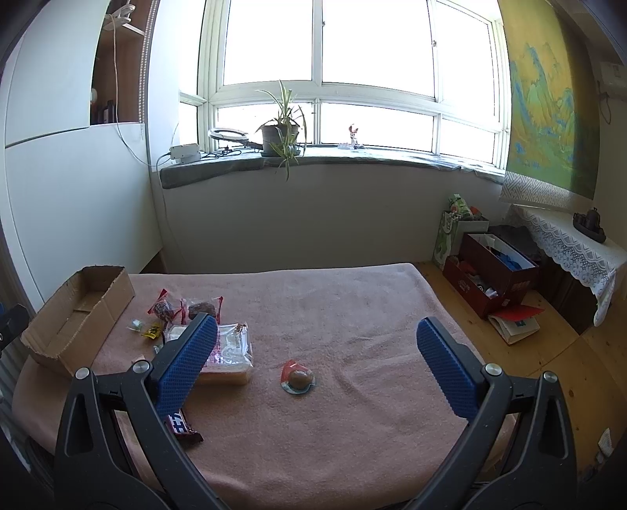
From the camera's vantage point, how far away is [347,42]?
1.180 m

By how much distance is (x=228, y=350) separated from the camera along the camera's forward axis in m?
0.258

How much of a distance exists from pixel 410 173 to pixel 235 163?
0.642 m

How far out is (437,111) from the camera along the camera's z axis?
139.2cm

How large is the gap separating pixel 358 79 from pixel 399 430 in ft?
5.767

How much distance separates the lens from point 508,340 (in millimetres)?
545

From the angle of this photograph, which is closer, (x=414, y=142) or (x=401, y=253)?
(x=401, y=253)

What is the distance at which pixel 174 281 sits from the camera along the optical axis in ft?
1.467

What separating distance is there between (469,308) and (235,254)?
90.9cm

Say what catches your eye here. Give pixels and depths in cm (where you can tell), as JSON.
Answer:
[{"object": "round brown sweet", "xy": [298, 378], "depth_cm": 25.3}, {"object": "pink cloth", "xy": [352, 306], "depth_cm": 39.4}, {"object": "lace-covered side table", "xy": [568, 243]}, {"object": "potted plant", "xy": [280, 135]}]

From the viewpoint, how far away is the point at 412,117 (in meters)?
1.446

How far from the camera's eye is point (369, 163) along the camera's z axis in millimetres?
816

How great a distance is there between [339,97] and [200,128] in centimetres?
92.3

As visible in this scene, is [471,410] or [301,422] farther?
[301,422]

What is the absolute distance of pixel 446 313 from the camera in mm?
343

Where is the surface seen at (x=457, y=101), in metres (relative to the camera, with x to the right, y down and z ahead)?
(1.106, -1.134, 1.374)

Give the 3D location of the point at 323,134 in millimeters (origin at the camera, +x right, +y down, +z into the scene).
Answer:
(58, -749, 1467)

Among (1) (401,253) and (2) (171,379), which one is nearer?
(2) (171,379)
